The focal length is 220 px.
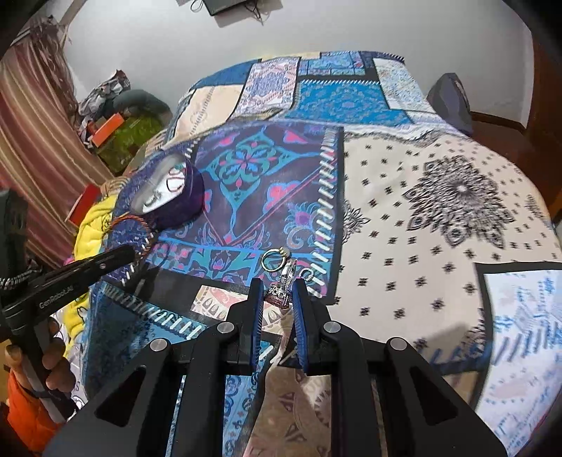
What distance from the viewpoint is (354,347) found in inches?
2.51

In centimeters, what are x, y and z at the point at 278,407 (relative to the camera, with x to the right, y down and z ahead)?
(0.3, 11.3, 10.6)

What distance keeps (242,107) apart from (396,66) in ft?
1.569

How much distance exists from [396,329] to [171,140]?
596mm

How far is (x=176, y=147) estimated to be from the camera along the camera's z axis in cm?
31.8

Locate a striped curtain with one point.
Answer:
(32, 141)

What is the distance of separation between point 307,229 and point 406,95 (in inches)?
19.39

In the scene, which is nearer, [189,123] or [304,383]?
[304,383]

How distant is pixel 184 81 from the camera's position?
1.215 m

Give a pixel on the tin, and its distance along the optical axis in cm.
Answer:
(190, 197), 21.5 cm

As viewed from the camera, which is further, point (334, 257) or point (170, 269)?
point (170, 269)

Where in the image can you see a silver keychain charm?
(279, 294)

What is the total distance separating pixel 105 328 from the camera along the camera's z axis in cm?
16.9

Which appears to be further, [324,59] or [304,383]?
[324,59]

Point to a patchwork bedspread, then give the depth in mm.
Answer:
(439,218), 115 mm

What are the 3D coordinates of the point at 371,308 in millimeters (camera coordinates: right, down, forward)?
(58, 46, 115)

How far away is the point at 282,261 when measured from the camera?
0.178 m

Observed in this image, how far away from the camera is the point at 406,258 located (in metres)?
0.120

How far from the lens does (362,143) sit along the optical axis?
0.642 ft

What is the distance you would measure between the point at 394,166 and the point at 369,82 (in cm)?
43.6

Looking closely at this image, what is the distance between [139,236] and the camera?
245 mm
